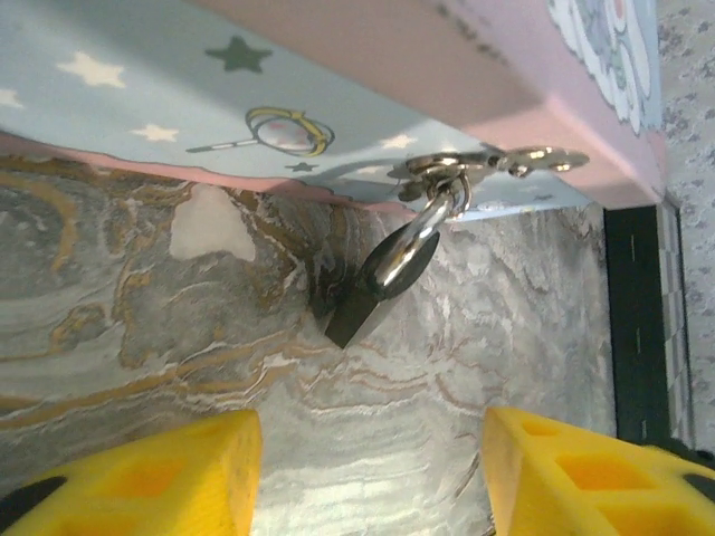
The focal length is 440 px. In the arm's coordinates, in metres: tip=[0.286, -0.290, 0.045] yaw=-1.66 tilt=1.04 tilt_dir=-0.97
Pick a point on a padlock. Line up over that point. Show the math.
Padlock: pixel (364, 302)
Spot straight below the gripper: (273, 413)
Error right in the picture ≈ 0.010 m
Error up in the picture ≈ 0.028 m
Picture right, in the arm's axes = (cos(yaw), sin(yaw)) = (cos(-1.66), sin(-1.66)) = (-0.089, -0.996)
Picture up, in the arm's axes = (-sin(yaw), cos(yaw)) = (0.996, -0.089)
Move = error right · picture right + error up · picture up = 0.010 · (-0.089, -0.996) + 0.028 · (0.996, -0.089) = (0.027, -0.012) m
Goal = tip + move = (0.286, -0.290) + (0.027, -0.012) = (0.313, -0.302) m
Length of the move = √(0.027² + (-0.012)²) = 0.030 m
Lined up before moving (within 0.02 m)? 0.030 ≥ 0.02, so no
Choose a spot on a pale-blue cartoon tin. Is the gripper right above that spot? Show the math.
Pale-blue cartoon tin: pixel (334, 101)
Spot straight below the gripper: (273, 413)
Error right in the picture ≈ -0.036 m, after correcting for the viewing angle (in raw pixels, the point is right of the landing spot)
Error up in the picture ≈ 0.052 m
Picture right, in the arm's axes = (cos(yaw), sin(yaw)) = (cos(-1.66), sin(-1.66)) = (-0.089, -0.996)
Picture up, in the arm's axes = (-sin(yaw), cos(yaw)) = (0.996, -0.089)
Move = error right · picture right + error up · picture up = -0.036 · (-0.089, -0.996) + 0.052 · (0.996, -0.089) = (0.055, 0.031) m
Goal = tip + move = (0.286, -0.290) + (0.055, 0.031) = (0.341, -0.259) m
Length of the move = √(0.055² + 0.031²) = 0.063 m
Lined up (within 0.02 m)? 0.063 ≥ 0.02, so no
